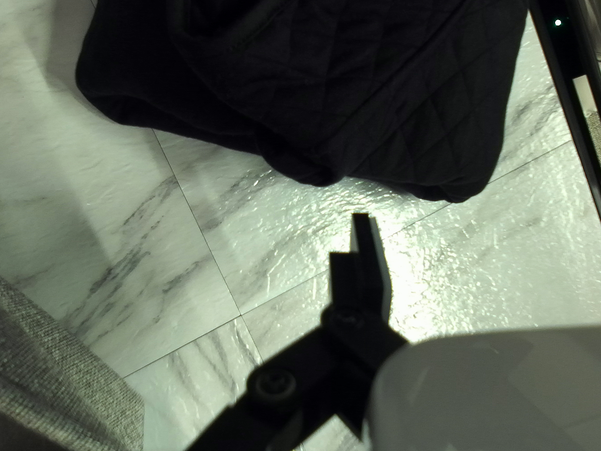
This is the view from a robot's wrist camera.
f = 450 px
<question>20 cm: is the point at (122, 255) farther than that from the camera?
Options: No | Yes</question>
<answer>Yes</answer>
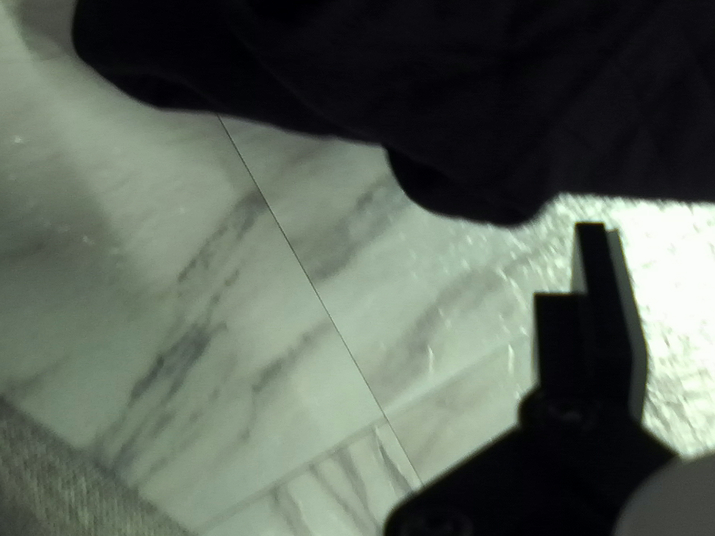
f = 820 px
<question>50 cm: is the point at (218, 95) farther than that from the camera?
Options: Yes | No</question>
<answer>No</answer>
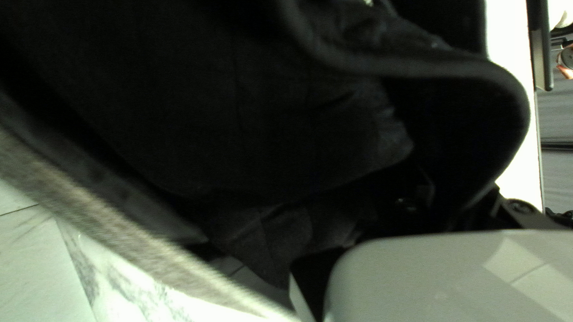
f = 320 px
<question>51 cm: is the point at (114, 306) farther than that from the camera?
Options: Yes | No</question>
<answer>No</answer>
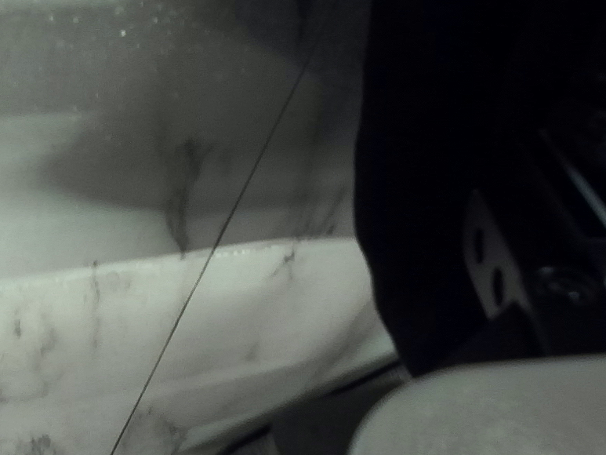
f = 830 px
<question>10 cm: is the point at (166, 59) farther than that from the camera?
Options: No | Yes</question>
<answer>Yes</answer>
